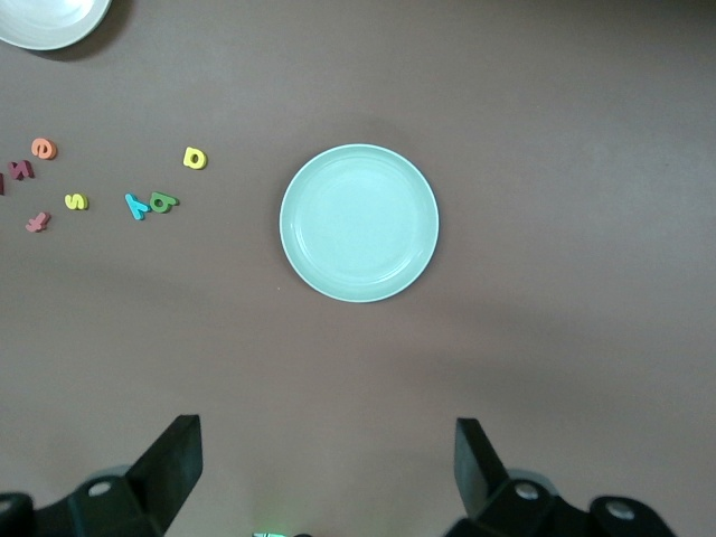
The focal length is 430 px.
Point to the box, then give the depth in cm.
I'd need a view that shows the box, and this one doesn't.

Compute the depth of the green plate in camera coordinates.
56.1 cm

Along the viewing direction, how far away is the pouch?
No pouch in view, so I can't say.

